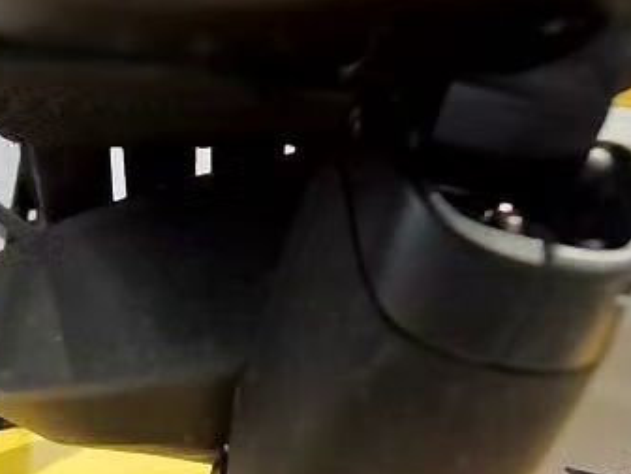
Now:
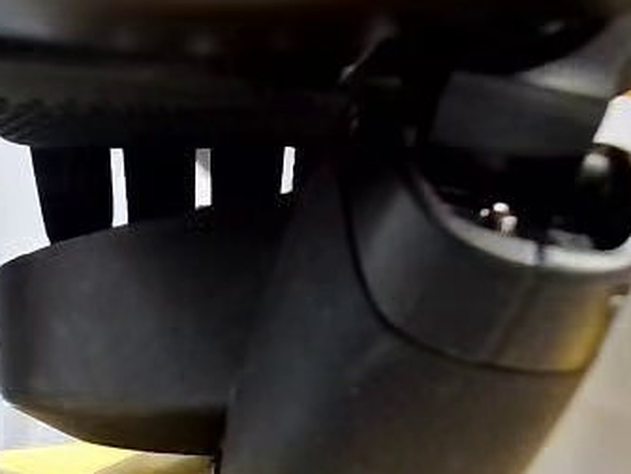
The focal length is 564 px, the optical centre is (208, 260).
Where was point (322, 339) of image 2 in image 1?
on the gripper
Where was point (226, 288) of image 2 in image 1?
moved
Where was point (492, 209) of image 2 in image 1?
on the gripper
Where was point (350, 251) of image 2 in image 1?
on the gripper
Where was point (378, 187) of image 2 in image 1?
on the gripper
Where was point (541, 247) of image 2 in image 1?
on the gripper
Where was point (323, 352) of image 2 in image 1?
on the gripper
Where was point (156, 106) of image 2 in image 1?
on the gripper
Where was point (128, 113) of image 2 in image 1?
on the gripper
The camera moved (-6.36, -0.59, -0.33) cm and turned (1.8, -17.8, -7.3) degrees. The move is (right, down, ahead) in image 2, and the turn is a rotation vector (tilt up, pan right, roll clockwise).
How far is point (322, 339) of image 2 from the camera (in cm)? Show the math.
In image 1: it moves with the camera, so can't triangulate
Estimated depth ≈ 6.5 cm
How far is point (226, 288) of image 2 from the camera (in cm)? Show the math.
In image 1: it moved, so can't triangulate
Estimated depth ≈ 7.7 cm
